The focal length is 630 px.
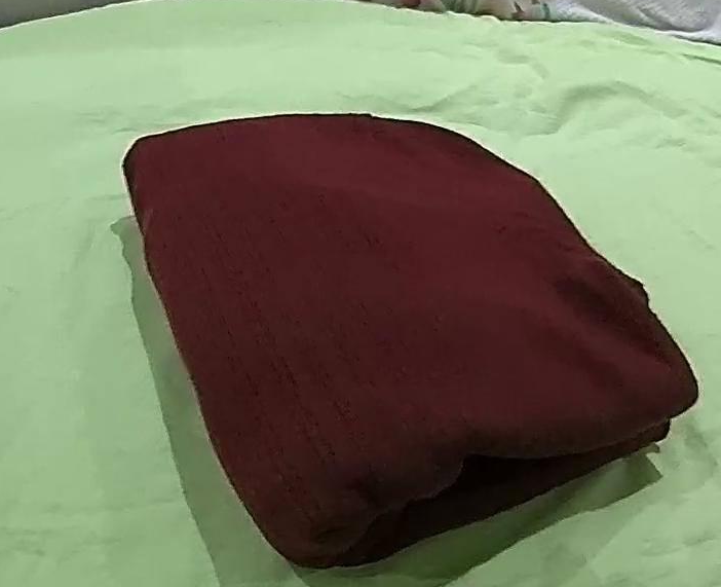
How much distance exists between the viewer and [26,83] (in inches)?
19.82

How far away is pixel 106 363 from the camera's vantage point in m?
0.301

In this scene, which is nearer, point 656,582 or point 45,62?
point 656,582

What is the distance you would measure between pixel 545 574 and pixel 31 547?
0.220 m

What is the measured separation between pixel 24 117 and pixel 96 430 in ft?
1.094

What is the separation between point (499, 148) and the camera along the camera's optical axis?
516 millimetres

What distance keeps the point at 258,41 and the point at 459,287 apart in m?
0.418

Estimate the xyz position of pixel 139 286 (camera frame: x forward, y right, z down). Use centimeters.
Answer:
(34.7, -12.4, -0.6)

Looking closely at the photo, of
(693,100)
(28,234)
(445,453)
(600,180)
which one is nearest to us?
(445,453)

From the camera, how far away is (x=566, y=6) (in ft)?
2.375

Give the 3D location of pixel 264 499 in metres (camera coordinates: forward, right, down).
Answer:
(0.213, -0.033, 0.072)

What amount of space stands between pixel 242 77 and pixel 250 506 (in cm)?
41.8

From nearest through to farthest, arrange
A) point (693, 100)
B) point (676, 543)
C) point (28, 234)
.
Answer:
point (676, 543)
point (28, 234)
point (693, 100)

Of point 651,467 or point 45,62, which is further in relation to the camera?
point 45,62

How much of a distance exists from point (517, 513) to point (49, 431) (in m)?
0.219

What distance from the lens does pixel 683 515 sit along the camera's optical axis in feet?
0.912

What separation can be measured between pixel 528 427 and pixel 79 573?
0.184 m

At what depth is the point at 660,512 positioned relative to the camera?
277 millimetres

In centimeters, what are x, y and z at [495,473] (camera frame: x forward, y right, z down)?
(25.2, 5.8, 7.1)

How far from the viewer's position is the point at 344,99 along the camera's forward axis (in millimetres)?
531

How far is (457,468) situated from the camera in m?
0.209

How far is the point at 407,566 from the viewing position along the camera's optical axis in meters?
0.241

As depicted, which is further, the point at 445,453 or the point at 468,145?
the point at 468,145
